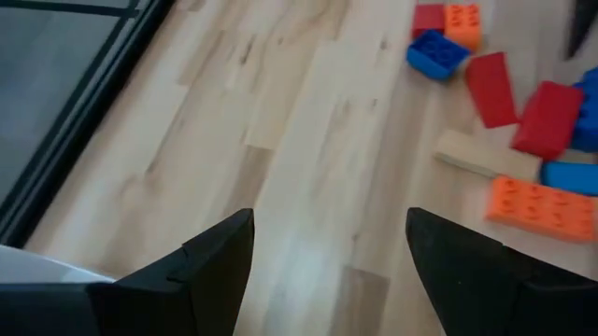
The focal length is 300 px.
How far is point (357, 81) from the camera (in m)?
0.315
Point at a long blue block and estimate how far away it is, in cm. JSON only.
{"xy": [572, 177], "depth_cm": 22.7}
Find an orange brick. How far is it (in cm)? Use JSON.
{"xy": [548, 211], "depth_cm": 21.6}
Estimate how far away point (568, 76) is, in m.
0.275
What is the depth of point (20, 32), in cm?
197.4
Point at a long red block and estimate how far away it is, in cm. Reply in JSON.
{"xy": [487, 75], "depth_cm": 26.9}
